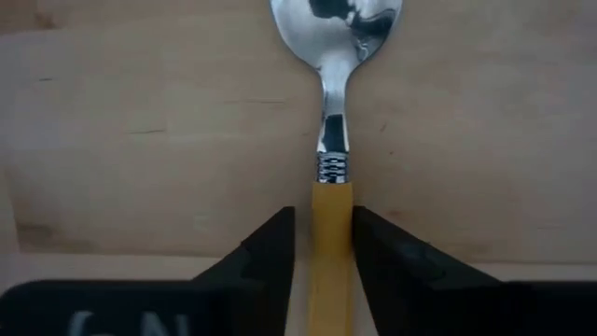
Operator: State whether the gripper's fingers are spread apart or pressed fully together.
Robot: Spread apart
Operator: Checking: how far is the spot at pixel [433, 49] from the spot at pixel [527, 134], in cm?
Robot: Roughly 4 cm.
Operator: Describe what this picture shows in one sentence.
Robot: A shiny metal spoon with a yellow-orange handle lies on a light wooden surface, with black gripper fingers on either side of its handle.
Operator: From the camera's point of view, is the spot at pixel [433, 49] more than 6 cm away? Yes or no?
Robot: yes
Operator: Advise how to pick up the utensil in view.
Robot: Grip it by the handle.
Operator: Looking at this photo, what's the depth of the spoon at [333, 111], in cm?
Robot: 10 cm or so.
